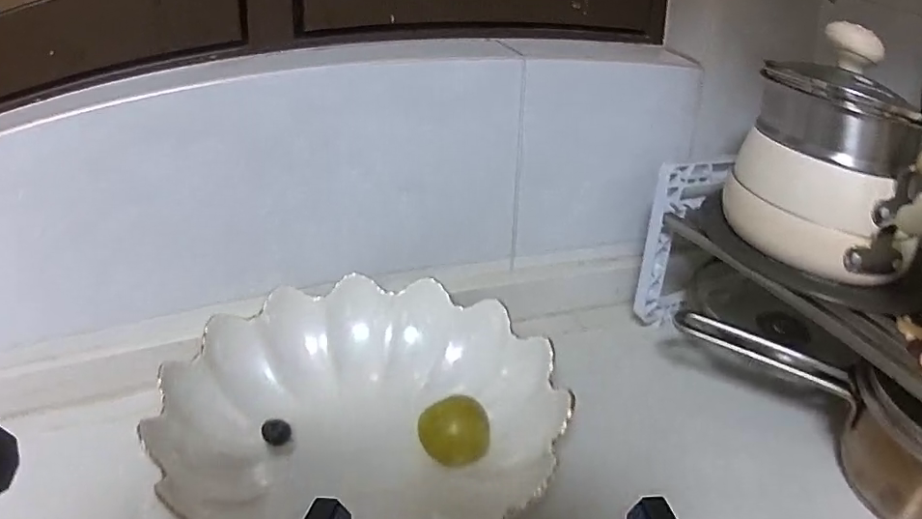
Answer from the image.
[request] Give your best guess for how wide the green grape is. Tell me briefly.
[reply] 1.9 in or so.
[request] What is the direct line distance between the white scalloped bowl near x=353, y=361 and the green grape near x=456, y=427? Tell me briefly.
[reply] Roughly 5.3 in in a straight line.
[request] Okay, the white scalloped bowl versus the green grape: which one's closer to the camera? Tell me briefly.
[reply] It looks like the green grape is nearer.
